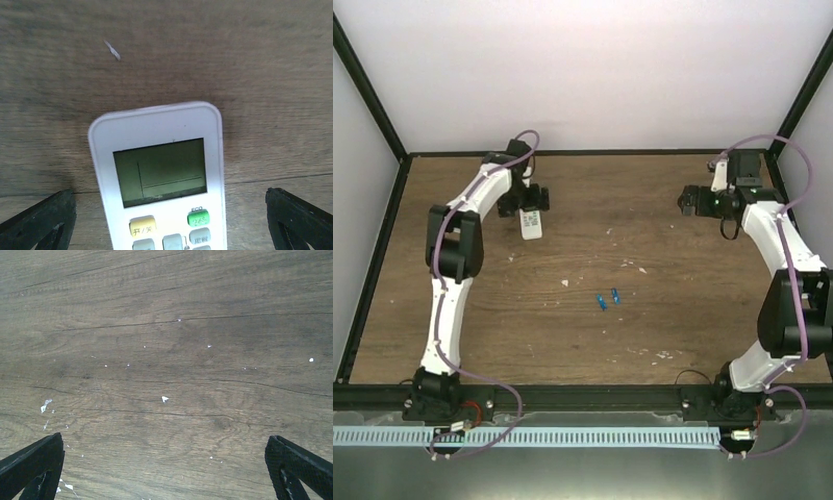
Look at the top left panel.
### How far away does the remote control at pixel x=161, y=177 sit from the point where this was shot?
87 mm

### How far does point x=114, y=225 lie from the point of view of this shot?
88 mm

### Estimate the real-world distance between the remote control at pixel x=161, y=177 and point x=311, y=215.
54 mm

